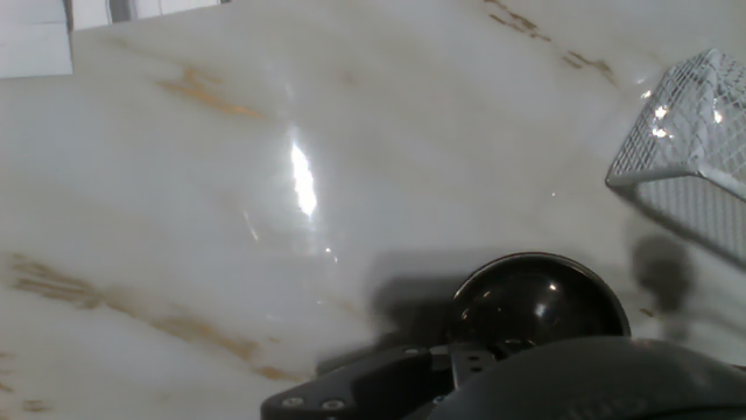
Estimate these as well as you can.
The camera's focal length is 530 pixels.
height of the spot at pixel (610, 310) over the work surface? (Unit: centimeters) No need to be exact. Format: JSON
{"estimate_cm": 2}

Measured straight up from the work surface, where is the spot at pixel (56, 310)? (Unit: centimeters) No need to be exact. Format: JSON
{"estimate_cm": 0}

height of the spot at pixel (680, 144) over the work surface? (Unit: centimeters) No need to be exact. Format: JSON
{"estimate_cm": 4}

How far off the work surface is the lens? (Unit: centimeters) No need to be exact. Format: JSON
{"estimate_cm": 22}

